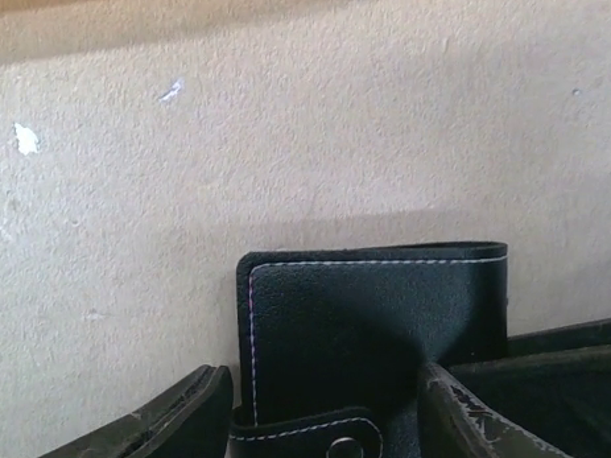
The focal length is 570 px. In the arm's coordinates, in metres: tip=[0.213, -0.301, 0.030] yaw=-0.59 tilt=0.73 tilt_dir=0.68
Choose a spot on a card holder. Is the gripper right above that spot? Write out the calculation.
Card holder: pixel (366, 318)
Where the gripper would land: (321, 378)
Error right in the picture ≈ 0.011 m
Error up in the picture ≈ 0.016 m
Picture right, in the arm's axes = (cos(yaw), sin(yaw)) = (cos(-0.59), sin(-0.59)) = (0.831, -0.556)
Picture up, in the arm's axes = (-sin(yaw), cos(yaw)) = (0.556, 0.831)
Move = error right * picture right + error up * picture up = 0.011 * (0.831, -0.556) + 0.016 * (0.556, 0.831) = (0.018, 0.007) m
Target = tip + move = (0.213, -0.301) + (0.018, 0.007) = (0.231, -0.294) m
Distance to move = sqrt(0.018^2 + 0.007^2) = 0.019 m
Lined up (within 0.02 m)? 0.019 < 0.02, so yes
